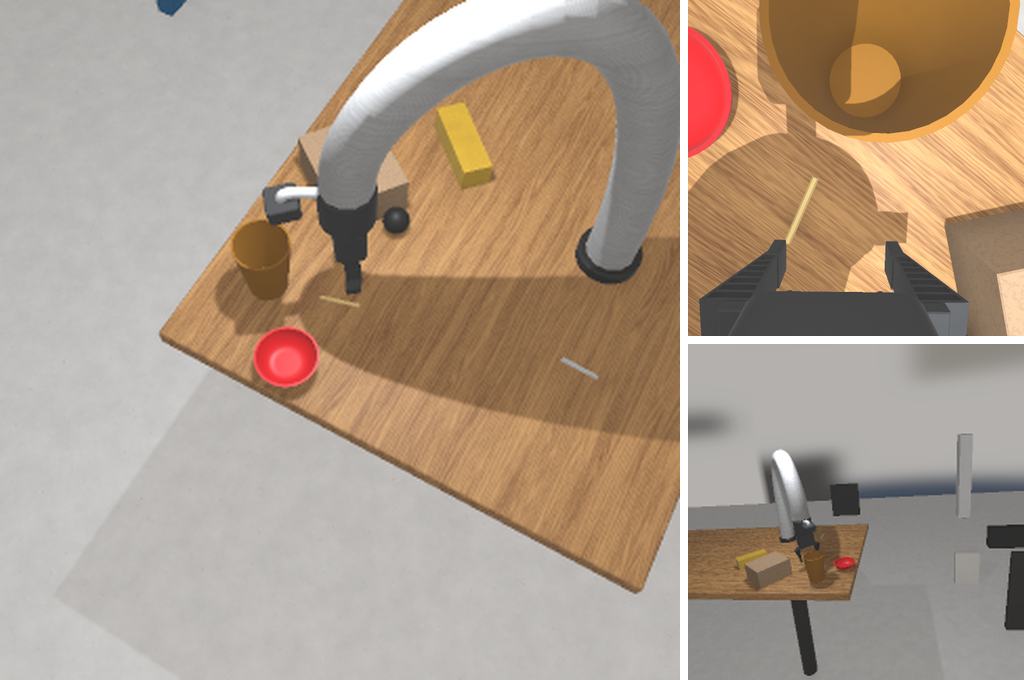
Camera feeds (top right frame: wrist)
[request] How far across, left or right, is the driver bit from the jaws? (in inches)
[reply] 1.0 inches left
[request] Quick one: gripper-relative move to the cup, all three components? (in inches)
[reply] 1.4 inches right, then 5.0 inches up, then 1.2 inches forward
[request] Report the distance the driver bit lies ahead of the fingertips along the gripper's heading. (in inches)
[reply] approximately 1.3 inches
